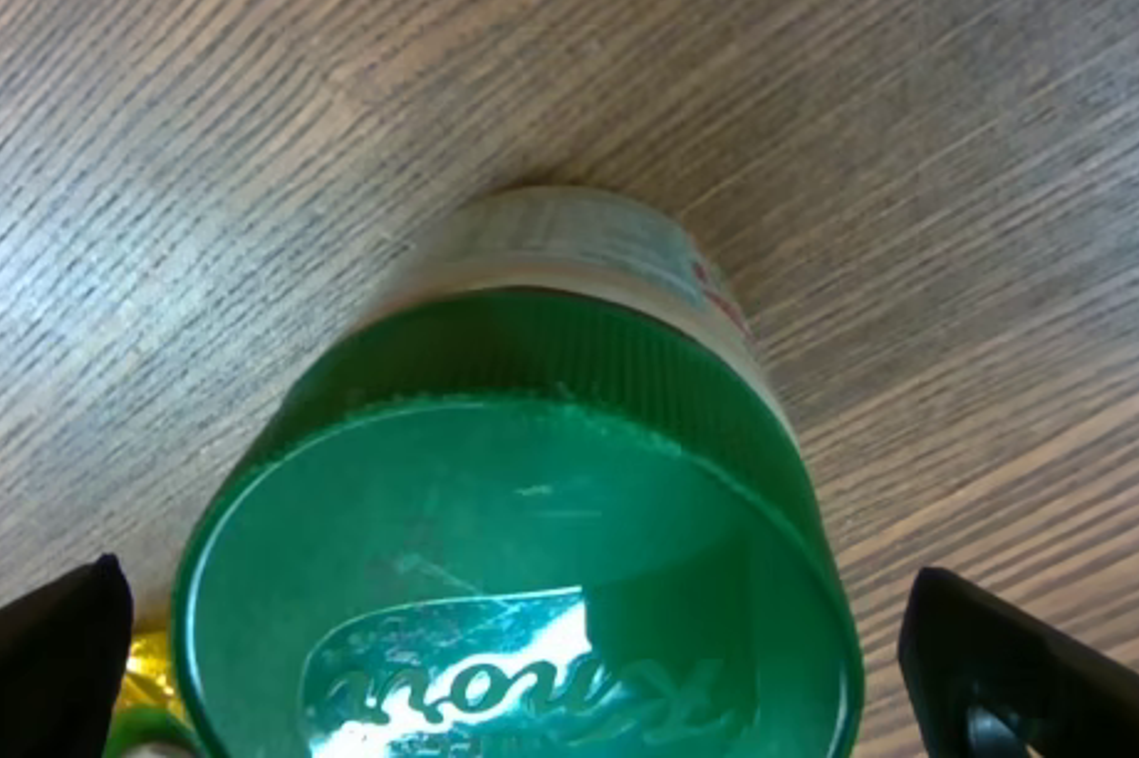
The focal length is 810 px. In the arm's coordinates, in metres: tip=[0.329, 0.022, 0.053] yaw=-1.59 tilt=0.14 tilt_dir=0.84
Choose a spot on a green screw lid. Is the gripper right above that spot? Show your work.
Green screw lid: at (508, 570)
Going straight down, the gripper lands at: (512, 605)
Gap right in the picture ≈ 0.002 m
Gap up in the picture ≈ 0.019 m
Picture right, in the arm's axes = (cos(yaw), sin(yaw)) = (cos(-1.59), sin(-1.59)) = (-0.019, -1.000)
Picture up, in the arm's axes = (-sin(yaw), cos(yaw)) = (1.000, -0.019)
Move = gap right × picture right + gap up × picture up = 0.002 × (-0.019, -1.000) + 0.019 × (1.000, -0.019) = (0.019, -0.002) m
Target = tip + move = (0.329, 0.022) + (0.019, -0.002) = (0.348, 0.020) m
Distance to move = √(0.019² + (-0.002)²) = 0.019 m
Lined up (within 0.02 m)? 0.019 < 0.02, so yes
